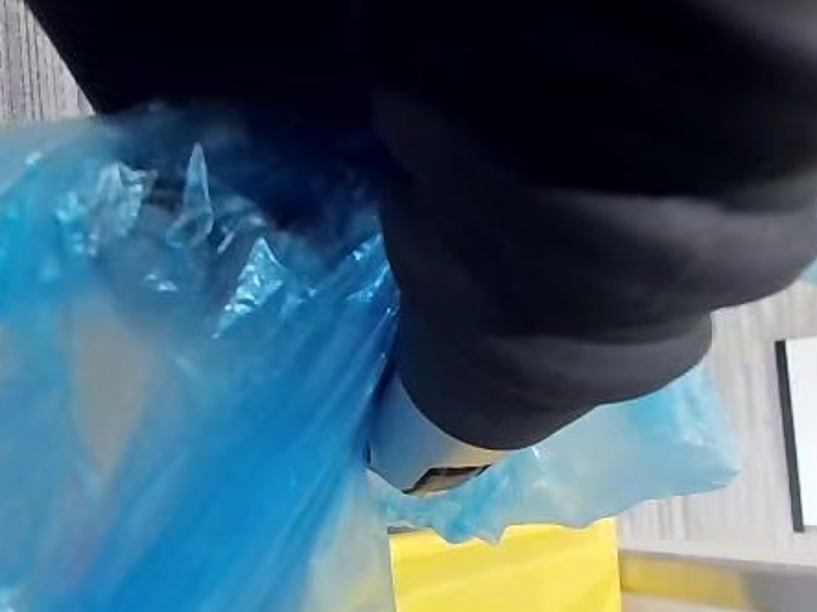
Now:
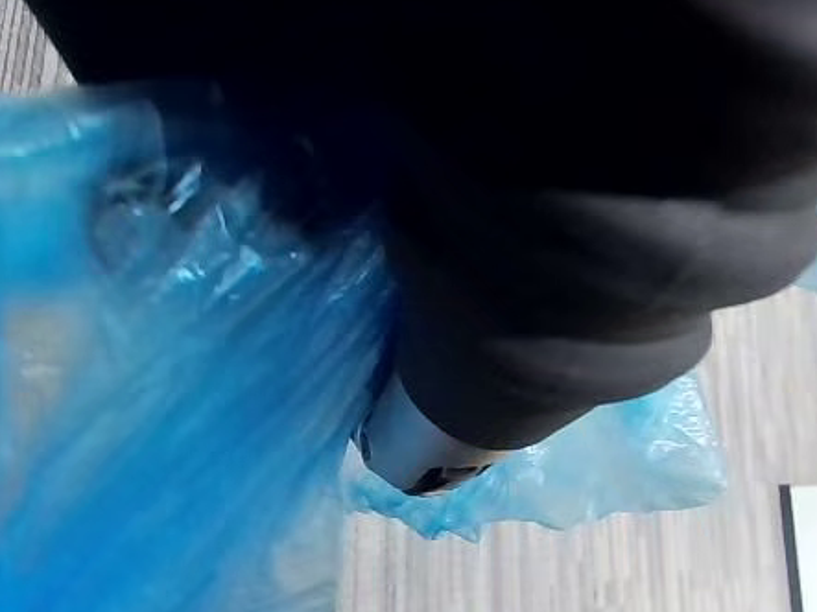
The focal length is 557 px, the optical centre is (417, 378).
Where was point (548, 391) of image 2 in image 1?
on the gripper
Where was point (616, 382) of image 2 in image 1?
on the gripper
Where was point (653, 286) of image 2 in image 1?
on the gripper
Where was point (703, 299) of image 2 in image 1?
on the gripper
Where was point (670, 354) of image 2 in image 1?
on the gripper
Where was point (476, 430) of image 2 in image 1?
on the gripper
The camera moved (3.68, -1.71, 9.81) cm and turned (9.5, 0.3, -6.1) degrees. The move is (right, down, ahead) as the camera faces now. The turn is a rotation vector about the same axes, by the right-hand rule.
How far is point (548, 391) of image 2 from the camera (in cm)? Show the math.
Same point in image 1: it moves with the camera, so can't triangulate
Estimated depth ~ 7.7 cm
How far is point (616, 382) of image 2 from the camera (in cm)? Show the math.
Same point in image 1: it moves with the camera, so can't triangulate
Estimated depth ~ 7.6 cm
